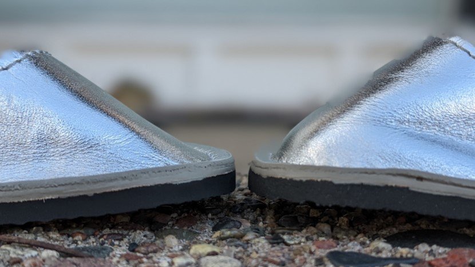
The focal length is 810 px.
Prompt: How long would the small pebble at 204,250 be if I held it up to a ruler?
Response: Measured along its longest side, the small pebble at 204,250 is about 13 millimetres.

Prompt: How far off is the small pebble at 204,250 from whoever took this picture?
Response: The small pebble at 204,250 is at a depth of 341 millimetres.

